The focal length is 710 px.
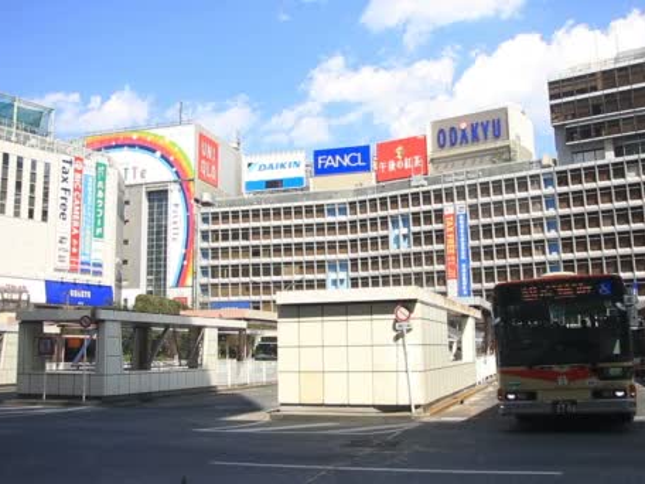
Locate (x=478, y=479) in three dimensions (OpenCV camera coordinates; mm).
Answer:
(2058, 3125, 9480)

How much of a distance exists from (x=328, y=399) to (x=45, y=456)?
9074 millimetres

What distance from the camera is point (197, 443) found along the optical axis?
13874 mm

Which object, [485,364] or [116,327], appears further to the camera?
[485,364]

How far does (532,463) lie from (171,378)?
21.6 meters

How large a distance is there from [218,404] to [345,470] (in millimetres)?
15776

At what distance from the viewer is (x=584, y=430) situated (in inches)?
586

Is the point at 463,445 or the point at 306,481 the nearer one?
the point at 306,481

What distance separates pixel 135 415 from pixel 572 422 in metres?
12.1

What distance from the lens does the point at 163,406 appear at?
24456mm

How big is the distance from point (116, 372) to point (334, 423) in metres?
11.5

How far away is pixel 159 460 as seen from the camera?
11.6m

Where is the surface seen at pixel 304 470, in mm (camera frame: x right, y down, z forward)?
(-261, 3349, 10435)

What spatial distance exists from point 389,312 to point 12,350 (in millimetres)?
24909

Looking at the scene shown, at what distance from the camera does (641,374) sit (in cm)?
3661

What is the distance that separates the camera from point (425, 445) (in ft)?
43.1

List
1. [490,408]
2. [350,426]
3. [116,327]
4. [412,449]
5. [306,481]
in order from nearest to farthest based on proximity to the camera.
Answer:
[306,481] → [412,449] → [350,426] → [490,408] → [116,327]

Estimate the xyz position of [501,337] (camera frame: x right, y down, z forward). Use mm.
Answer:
(3765, 2013, 15170)

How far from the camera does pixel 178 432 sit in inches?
636

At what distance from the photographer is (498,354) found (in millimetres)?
15286

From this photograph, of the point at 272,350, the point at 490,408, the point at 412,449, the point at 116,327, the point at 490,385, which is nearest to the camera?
the point at 412,449

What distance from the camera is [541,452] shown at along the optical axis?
11.8m
